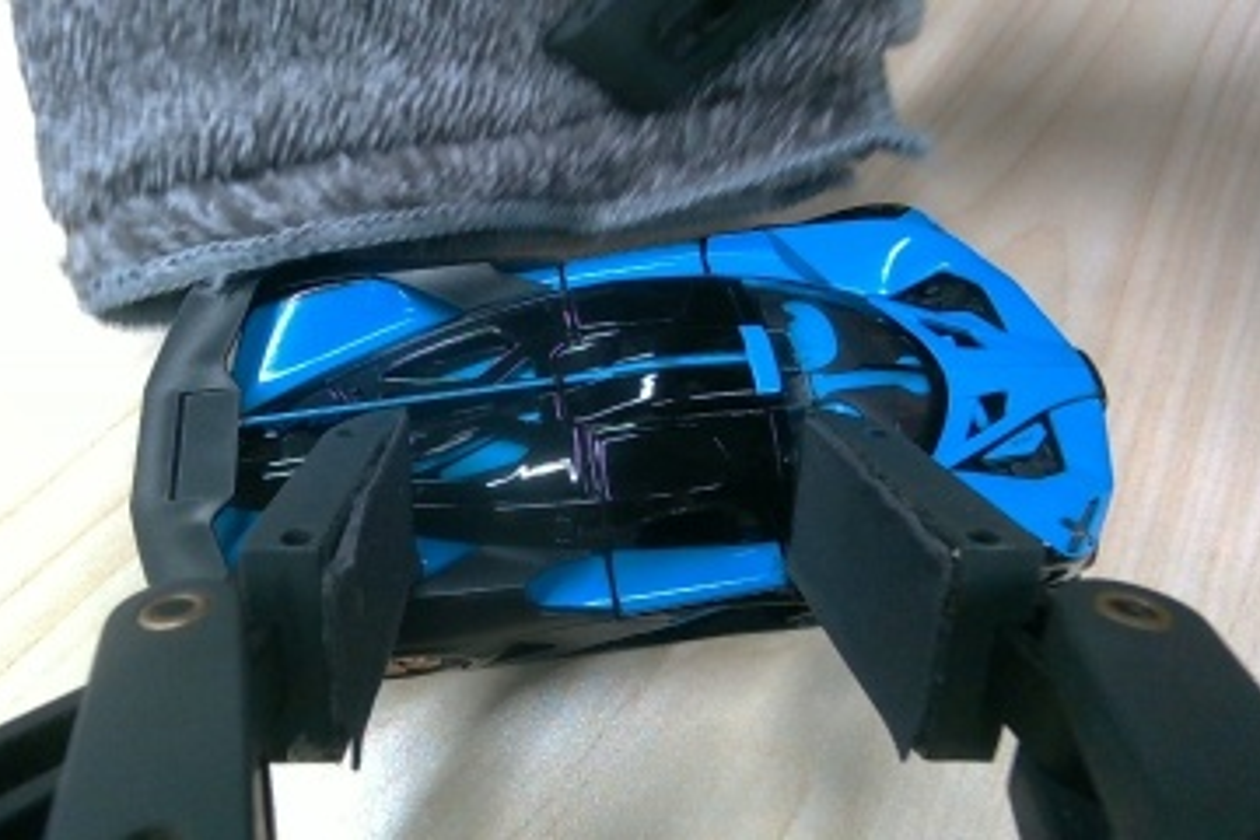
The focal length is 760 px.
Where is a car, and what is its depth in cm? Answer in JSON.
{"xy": [607, 376], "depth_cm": 9.7}
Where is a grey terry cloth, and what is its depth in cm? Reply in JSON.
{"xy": [271, 131], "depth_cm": 12.5}
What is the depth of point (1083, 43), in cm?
18.5
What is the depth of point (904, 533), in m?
0.071
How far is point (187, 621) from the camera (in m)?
0.063
